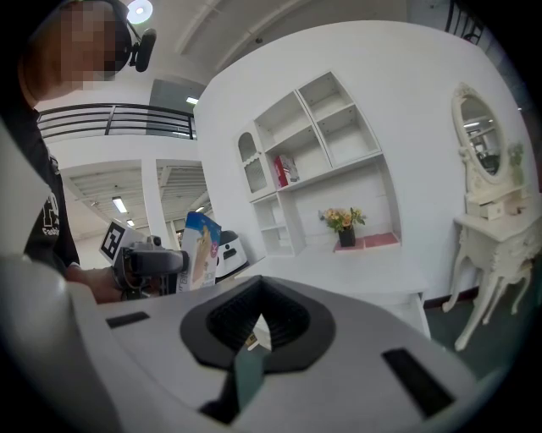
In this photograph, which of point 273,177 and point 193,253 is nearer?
point 193,253

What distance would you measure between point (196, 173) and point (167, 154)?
1.081m

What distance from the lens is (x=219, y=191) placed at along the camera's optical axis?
179.7cm

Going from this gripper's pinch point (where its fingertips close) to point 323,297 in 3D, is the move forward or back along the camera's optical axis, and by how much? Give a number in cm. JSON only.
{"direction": "back", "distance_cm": 3.7}

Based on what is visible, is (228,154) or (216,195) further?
(216,195)

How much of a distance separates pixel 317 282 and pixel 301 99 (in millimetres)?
1095

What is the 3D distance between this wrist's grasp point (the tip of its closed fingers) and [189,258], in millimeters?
93

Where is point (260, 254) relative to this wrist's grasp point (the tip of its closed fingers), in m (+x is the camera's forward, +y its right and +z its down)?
(1.398, -0.057, 0.404)

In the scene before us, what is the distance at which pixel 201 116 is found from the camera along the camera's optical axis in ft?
5.962

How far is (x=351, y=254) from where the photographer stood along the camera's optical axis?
658 mm

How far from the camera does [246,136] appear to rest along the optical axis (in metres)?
1.026

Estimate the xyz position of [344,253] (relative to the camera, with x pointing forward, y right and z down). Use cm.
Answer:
(70.8, 48.8, 23.1)

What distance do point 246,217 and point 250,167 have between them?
2.123ft

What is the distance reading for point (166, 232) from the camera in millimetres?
1449

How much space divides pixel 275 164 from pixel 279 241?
0.729 m

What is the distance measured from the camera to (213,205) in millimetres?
1991

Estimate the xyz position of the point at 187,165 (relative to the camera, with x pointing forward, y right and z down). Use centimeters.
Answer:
(201.5, -140.6, -92.1)

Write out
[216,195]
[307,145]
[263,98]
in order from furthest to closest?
1. [216,195]
2. [263,98]
3. [307,145]

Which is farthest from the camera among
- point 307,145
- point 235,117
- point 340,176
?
point 235,117

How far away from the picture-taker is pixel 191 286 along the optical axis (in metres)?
0.136

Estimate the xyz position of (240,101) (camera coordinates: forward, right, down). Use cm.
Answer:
(122.7, -29.8, -138.2)

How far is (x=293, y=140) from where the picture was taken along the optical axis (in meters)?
0.839

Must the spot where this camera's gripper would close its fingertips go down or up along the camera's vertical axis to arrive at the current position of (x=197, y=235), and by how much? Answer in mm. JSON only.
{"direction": "up", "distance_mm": 29}

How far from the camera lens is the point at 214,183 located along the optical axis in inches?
72.97

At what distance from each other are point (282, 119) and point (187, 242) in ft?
4.051

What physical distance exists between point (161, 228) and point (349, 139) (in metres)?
2.200

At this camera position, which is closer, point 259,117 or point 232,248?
point 259,117
